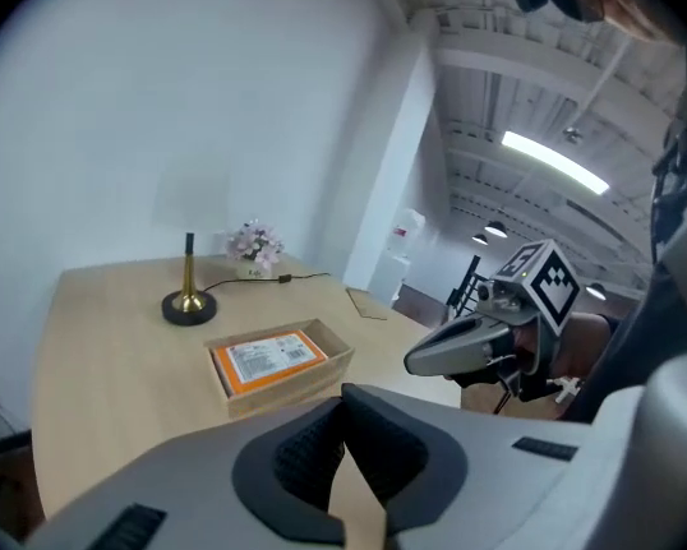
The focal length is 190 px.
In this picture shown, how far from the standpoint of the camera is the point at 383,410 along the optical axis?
7.1 cm

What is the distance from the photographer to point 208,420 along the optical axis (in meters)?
0.190

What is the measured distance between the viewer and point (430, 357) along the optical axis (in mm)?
160

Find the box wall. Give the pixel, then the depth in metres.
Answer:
[284, 386], 0.223 metres

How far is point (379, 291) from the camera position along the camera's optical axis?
1.774m

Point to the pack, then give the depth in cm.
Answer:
(267,352), 25.6 cm

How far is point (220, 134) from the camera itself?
55.3cm

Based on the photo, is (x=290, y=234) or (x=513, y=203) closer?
(x=290, y=234)

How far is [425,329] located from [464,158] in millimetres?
3838

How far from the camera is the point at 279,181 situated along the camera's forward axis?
0.857 m

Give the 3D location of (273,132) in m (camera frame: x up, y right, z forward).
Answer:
(0.626, -0.297, 0.719)

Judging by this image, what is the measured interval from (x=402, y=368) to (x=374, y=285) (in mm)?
1350

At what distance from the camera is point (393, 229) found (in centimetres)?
172.1

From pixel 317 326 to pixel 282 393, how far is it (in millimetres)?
173

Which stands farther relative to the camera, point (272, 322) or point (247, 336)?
point (272, 322)

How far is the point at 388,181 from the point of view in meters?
1.227

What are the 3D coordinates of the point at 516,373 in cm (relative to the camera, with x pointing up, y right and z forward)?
(-9.8, 18.2, 14.5)

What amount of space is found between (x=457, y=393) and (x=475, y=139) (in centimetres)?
354.8

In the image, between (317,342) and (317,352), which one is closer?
(317,352)
